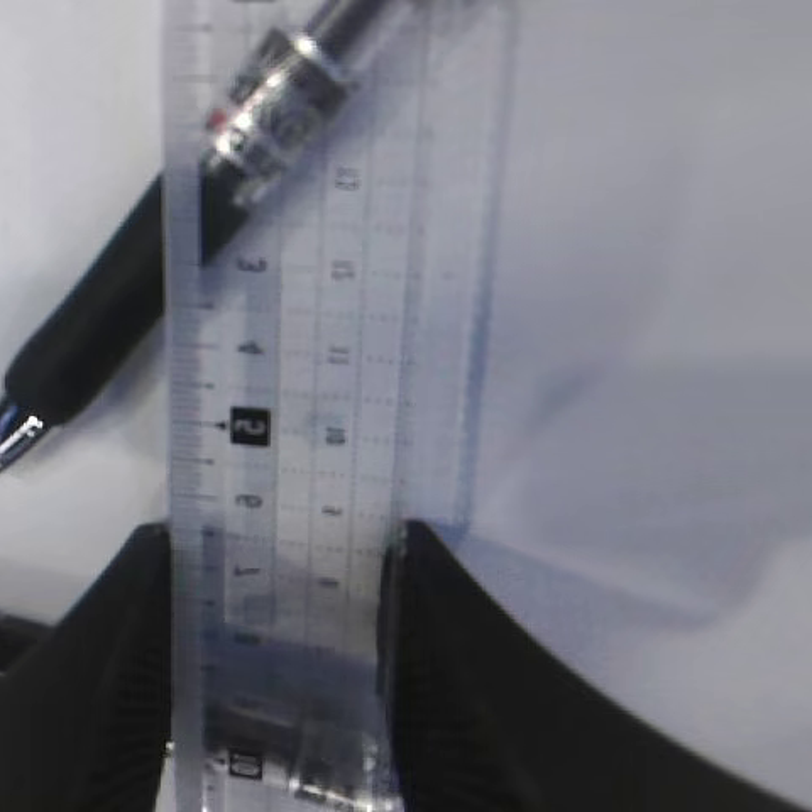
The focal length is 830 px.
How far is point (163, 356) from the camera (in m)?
0.110
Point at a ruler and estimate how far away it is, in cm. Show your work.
Pixel: (327, 339)
Opposite edges: (171, 404), (477, 407)
Span in pixels = sqrt((477 - 171)^2 + (407 - 404)^2) = 306 px
Actual span: about 3.9 cm
Distance from the camera = focal length * actual span / span in pixels = 830 * 3.9 / 306 = 10.6 cm
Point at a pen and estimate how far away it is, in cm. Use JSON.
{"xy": [298, 80], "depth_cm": 9.3}
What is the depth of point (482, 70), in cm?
9.5
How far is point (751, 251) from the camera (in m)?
0.098
